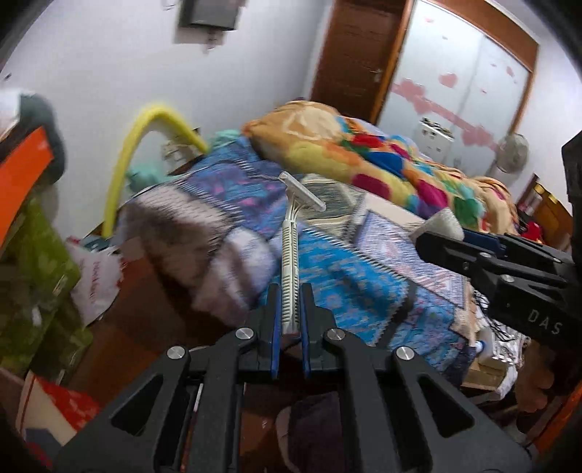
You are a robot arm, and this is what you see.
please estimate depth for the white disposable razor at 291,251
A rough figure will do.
13 centimeters
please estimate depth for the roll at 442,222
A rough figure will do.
12 centimeters
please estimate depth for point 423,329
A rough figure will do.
38 centimeters
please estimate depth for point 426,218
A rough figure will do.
64 centimeters
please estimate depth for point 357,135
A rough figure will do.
91 centimeters
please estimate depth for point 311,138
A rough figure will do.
75 centimeters
